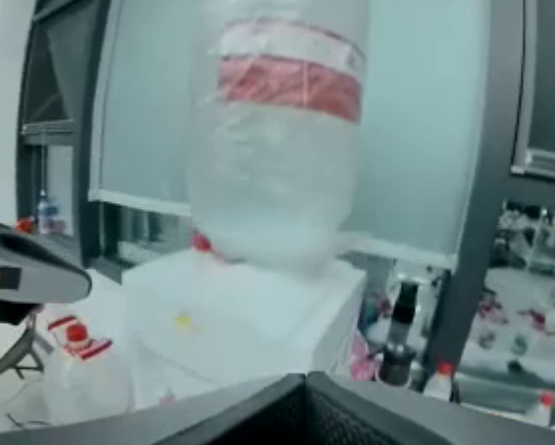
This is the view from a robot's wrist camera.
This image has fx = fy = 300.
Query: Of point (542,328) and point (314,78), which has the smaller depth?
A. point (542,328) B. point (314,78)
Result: B.
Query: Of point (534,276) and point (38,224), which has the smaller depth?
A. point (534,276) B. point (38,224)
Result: A.
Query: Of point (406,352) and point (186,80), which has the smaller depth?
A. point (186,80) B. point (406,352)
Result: B.
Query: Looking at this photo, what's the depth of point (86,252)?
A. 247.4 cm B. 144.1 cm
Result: B.
